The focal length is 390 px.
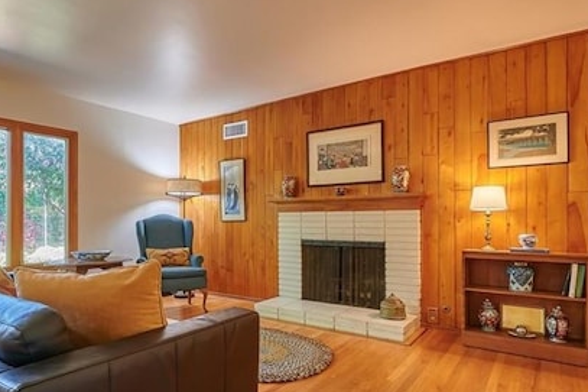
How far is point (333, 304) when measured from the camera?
409 cm

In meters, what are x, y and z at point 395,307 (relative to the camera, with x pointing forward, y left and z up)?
(3.55, -0.87, -1.00)

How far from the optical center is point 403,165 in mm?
3965

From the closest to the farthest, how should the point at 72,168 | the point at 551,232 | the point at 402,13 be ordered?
the point at 402,13 < the point at 551,232 < the point at 72,168

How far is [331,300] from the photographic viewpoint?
13.6 ft

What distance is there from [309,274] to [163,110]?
108 inches

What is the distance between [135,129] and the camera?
4.93 m

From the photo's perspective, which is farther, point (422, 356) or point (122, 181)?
point (122, 181)

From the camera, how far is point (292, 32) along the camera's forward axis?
3021 mm

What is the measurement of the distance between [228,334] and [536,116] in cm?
317

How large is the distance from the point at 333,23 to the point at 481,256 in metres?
2.12

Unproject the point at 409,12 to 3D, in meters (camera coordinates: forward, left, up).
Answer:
(2.85, -0.74, 1.22)

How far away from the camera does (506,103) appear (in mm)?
3586

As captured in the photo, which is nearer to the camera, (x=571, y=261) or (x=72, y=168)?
(x=571, y=261)

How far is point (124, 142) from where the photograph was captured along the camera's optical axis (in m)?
4.79

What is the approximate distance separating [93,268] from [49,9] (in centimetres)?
214

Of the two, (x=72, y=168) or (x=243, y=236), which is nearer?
(x=72, y=168)

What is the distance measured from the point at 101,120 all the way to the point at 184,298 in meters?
2.43

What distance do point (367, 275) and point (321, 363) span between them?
143 cm

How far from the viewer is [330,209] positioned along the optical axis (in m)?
4.24

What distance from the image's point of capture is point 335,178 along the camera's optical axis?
170 inches

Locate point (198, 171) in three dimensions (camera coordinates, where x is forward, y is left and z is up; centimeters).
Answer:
(537, 137, 34)

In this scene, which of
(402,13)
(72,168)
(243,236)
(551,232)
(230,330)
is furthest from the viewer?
(243,236)
